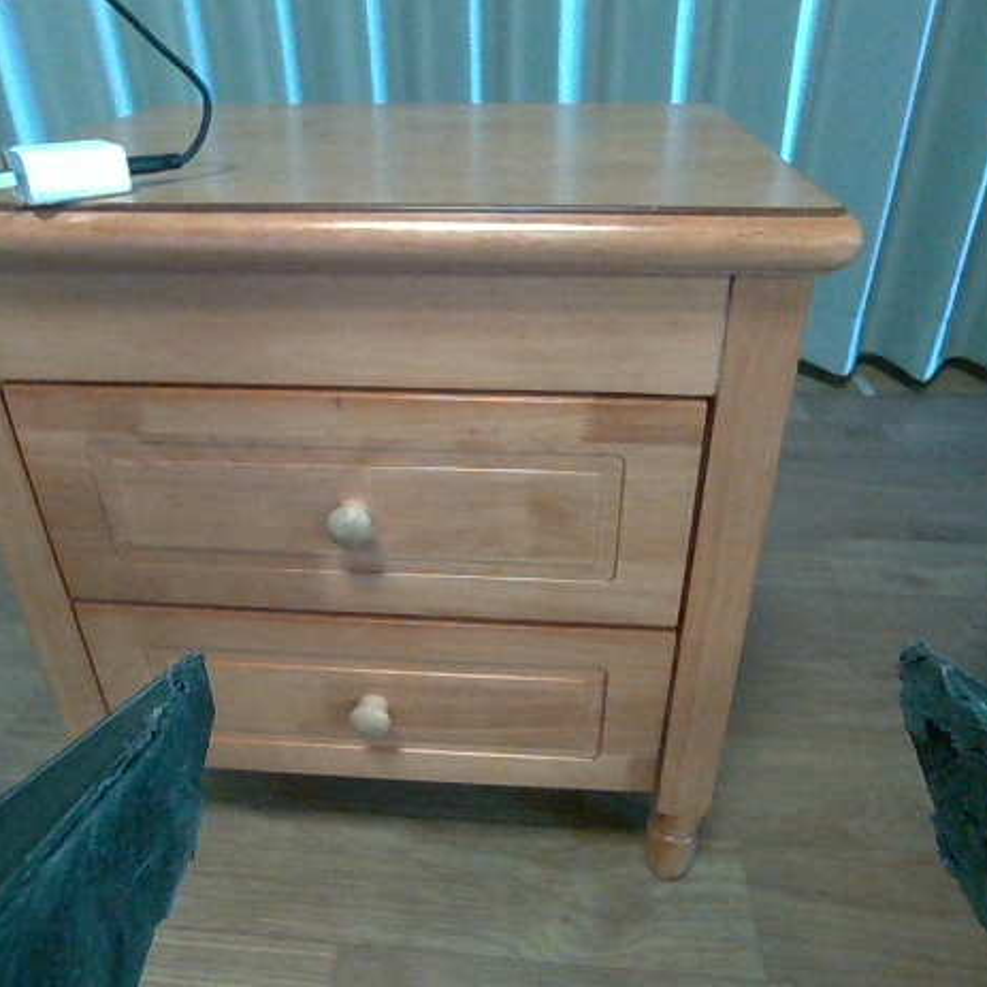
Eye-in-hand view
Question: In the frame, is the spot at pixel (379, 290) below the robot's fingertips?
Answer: no

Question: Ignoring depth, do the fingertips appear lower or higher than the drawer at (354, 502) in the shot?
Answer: lower

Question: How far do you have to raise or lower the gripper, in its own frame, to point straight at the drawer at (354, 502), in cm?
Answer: down: 17.3

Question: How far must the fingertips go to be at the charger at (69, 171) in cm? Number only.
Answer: 37.8

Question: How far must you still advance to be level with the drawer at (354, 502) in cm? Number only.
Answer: 32.6

